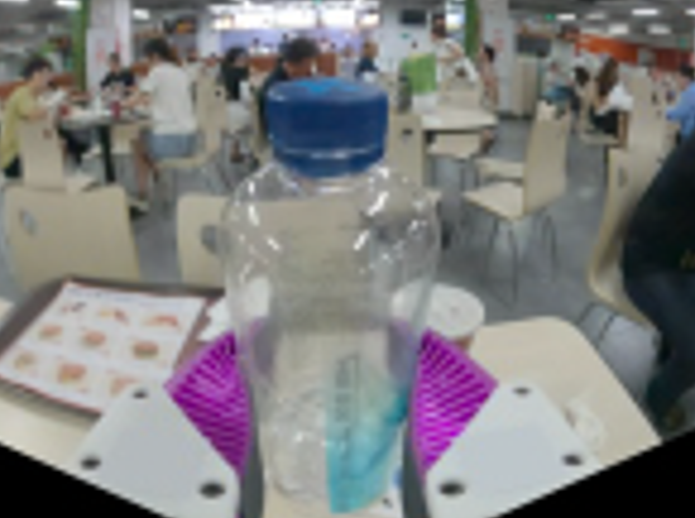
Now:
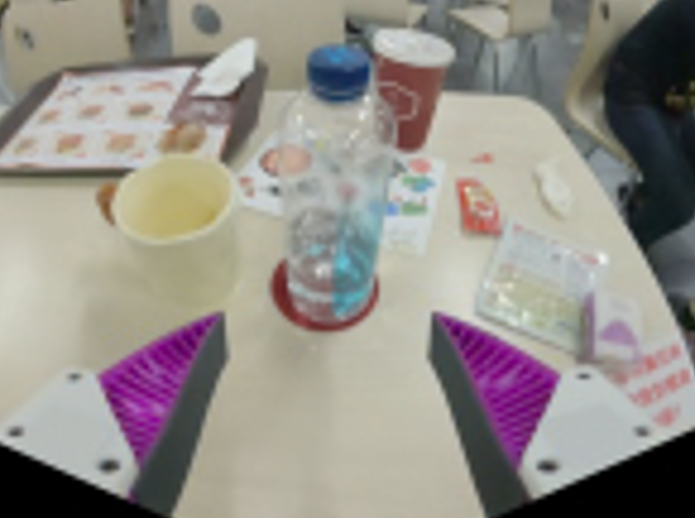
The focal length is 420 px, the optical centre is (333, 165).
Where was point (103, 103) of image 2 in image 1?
[107, 330]
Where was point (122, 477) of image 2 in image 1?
on the gripper
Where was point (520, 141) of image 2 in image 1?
[549, 374]
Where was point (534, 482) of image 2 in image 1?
on the gripper
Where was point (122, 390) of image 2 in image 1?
on the gripper
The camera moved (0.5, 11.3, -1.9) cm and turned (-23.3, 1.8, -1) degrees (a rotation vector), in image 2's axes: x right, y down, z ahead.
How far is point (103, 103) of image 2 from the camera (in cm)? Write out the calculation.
Match in image 1: (107, 330)
Lens distortion: too large to triangulate
Estimated depth ≈ 57.9 cm
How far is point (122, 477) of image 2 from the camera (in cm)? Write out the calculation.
Match in image 1: it moves with the camera, so can't triangulate
Estimated depth ≈ 5.3 cm
